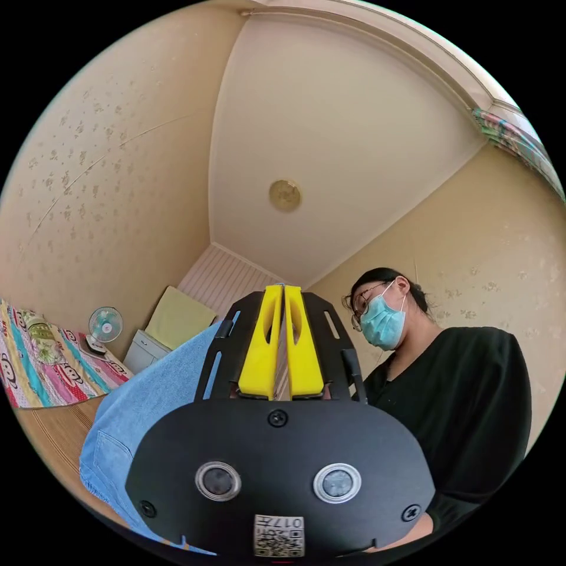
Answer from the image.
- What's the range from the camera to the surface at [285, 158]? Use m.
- 1.57 metres
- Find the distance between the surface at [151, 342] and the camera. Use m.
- 2.04 metres
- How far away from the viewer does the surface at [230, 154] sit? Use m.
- 1.66 metres
